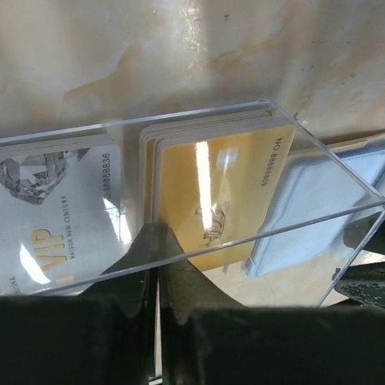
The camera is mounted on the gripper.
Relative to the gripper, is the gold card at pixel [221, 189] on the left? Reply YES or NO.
NO
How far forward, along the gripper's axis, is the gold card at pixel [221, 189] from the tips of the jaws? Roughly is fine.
1cm more.
